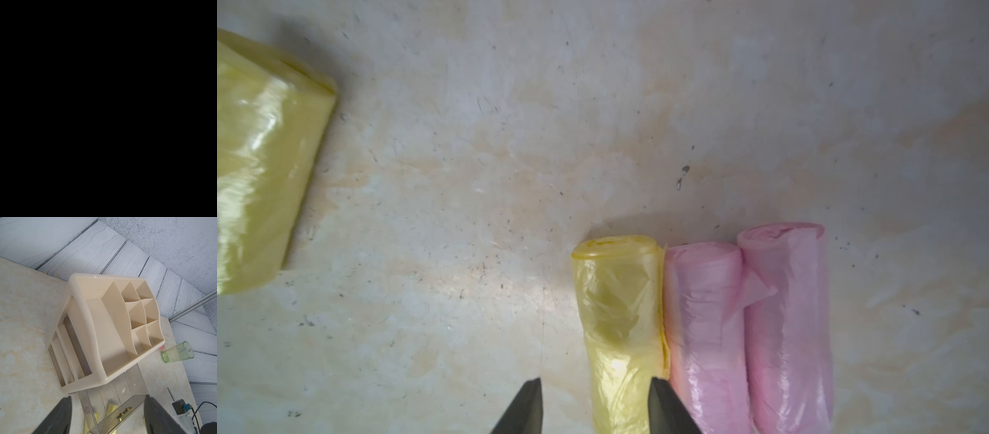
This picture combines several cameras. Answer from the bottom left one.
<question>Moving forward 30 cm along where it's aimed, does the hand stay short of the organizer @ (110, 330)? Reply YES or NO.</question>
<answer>NO</answer>
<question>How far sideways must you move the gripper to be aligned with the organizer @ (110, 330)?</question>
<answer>13 mm right, approximately.</answer>
